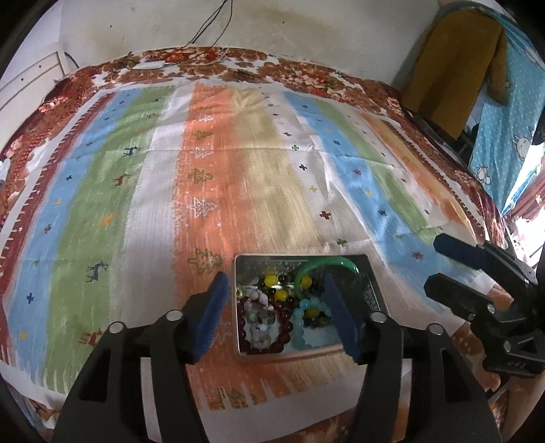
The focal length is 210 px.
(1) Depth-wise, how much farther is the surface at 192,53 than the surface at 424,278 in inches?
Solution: That's about 16 inches.
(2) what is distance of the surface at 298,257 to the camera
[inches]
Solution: Looks like 8 inches.
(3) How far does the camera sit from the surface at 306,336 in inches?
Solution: Around 8 inches.
